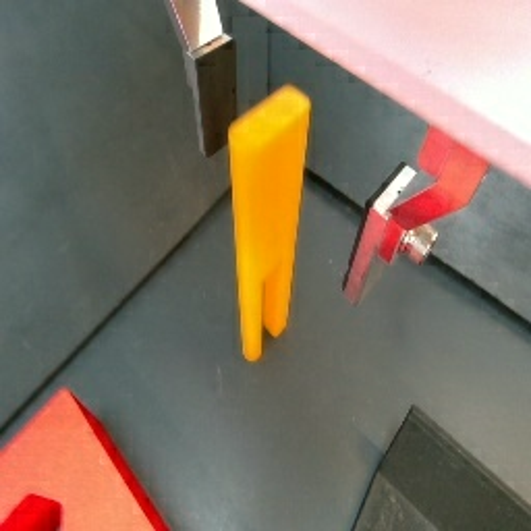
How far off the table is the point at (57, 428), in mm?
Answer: 50
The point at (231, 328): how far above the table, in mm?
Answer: 0
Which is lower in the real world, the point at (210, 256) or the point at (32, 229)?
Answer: point at (210, 256)
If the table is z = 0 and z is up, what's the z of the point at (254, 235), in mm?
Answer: 111
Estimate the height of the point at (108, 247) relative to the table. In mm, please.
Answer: 32
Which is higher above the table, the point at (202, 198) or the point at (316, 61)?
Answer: point at (316, 61)
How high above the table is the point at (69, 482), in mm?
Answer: 50
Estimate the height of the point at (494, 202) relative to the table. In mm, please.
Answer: 47
